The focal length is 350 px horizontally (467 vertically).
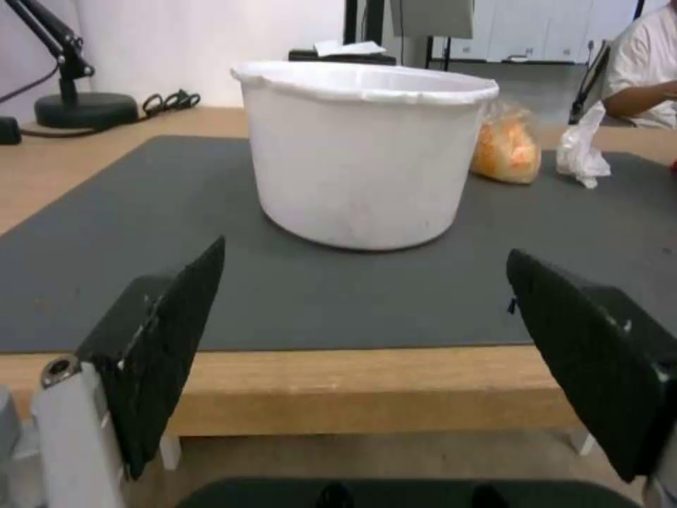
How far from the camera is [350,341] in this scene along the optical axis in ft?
0.64

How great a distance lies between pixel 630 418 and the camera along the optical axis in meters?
0.07

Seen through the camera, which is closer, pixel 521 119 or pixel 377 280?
pixel 377 280

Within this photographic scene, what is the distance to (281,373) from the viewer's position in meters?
0.18

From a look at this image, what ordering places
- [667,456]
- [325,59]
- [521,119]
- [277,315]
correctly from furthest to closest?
[325,59], [521,119], [277,315], [667,456]

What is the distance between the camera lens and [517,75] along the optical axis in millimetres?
2907

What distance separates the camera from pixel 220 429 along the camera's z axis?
0.17 m

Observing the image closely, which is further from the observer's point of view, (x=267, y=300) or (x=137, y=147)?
(x=137, y=147)

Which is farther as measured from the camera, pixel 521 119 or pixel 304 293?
pixel 521 119

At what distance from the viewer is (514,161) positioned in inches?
16.03

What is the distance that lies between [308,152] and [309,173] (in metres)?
0.01

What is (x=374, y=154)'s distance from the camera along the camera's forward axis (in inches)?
8.92

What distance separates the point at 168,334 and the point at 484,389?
15.0 cm

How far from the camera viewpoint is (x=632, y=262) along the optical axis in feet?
0.89

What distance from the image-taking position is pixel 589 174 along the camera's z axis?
424 millimetres

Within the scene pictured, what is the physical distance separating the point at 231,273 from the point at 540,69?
11.282ft

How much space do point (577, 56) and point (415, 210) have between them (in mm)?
3390

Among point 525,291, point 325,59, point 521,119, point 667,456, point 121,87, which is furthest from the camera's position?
point 121,87

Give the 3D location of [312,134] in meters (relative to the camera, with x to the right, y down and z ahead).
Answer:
(-0.015, -0.061, 0.228)

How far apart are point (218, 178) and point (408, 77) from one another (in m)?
0.22

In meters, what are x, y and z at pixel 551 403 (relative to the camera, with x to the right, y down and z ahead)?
(0.112, 0.057, 0.177)

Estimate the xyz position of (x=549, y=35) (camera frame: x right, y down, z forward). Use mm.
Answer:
(1706, -1325, 2714)

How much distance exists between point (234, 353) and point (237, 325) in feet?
0.06
